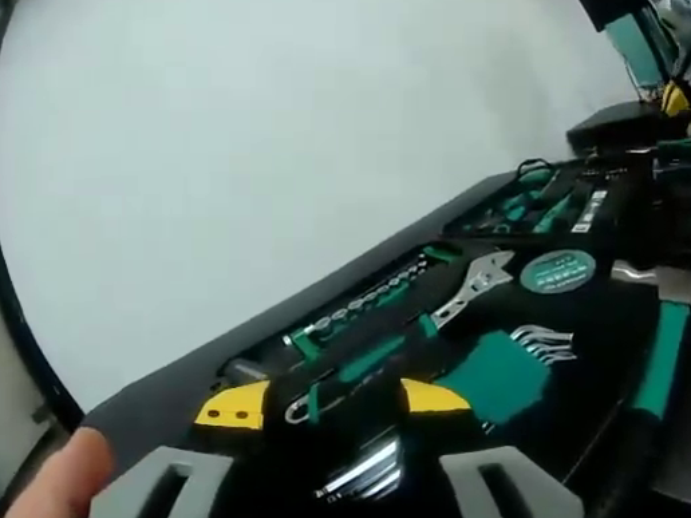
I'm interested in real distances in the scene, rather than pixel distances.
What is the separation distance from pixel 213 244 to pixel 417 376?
0.433 m

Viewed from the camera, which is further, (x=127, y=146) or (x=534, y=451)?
(x=127, y=146)

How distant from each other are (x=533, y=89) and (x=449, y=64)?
0.573 metres

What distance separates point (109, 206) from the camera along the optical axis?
14.52 inches

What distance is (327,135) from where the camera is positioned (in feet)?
1.727

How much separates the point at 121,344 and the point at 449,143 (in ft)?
2.825

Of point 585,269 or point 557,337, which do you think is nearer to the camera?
point 557,337

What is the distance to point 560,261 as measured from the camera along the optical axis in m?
0.150

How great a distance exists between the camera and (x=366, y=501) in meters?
0.071

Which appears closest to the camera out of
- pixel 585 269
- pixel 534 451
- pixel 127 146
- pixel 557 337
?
pixel 534 451

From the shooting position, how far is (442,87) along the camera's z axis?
642 mm

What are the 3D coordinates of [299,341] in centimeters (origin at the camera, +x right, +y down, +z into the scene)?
(-3.9, 6.9, 22.9)

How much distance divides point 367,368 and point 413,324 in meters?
0.045

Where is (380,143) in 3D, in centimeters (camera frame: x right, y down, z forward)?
(7.7, -24.8, 57.5)

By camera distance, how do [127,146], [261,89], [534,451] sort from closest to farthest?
[534,451] → [127,146] → [261,89]

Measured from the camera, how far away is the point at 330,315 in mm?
257

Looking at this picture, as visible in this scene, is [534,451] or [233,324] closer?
[534,451]

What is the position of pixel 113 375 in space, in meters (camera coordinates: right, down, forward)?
(-0.446, 0.224, 0.374)

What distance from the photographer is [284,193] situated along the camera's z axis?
0.502 m

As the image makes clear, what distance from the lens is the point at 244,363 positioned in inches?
8.35

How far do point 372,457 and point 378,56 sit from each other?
2.424ft

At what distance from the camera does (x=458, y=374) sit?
119mm

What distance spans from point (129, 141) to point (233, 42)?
292mm
